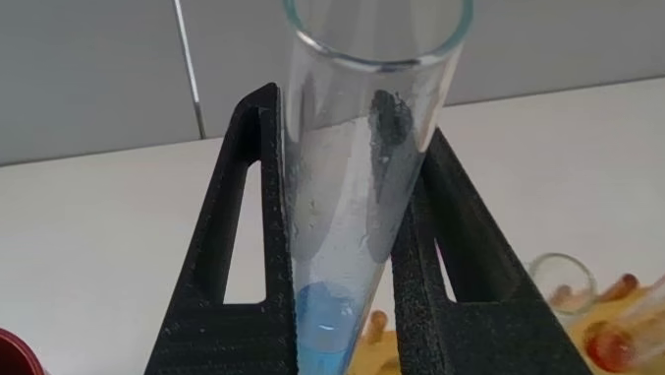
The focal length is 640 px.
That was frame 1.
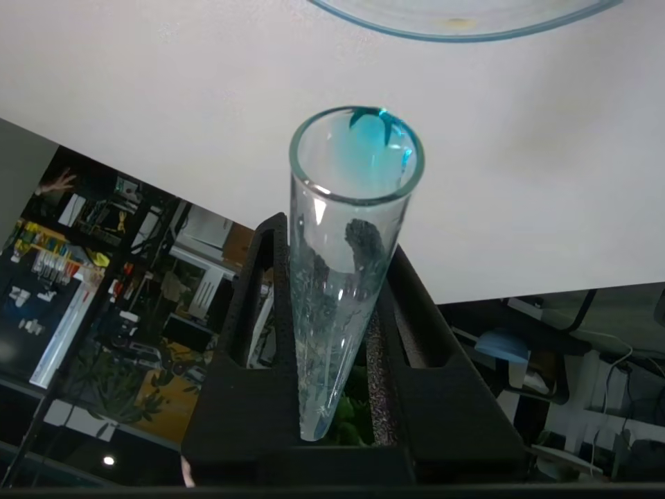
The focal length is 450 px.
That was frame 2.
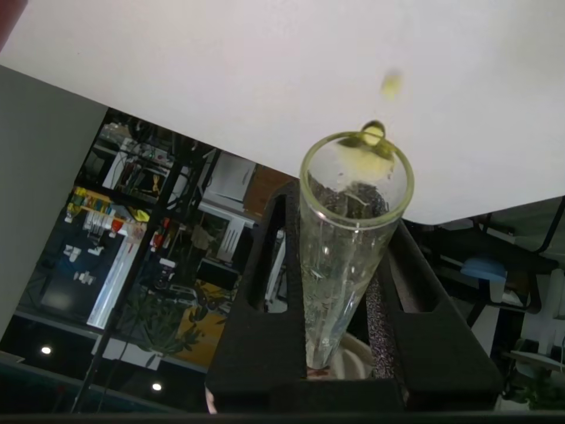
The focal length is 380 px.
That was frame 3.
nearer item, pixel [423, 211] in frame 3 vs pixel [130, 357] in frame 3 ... Pixel [423, 211] in frame 3.
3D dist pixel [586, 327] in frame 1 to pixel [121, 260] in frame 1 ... 266 mm.
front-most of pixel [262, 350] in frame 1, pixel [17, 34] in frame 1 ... Pixel [262, 350] in frame 1.
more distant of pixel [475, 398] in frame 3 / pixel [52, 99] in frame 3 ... Pixel [52, 99] in frame 3.
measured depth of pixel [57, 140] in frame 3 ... 736 mm.
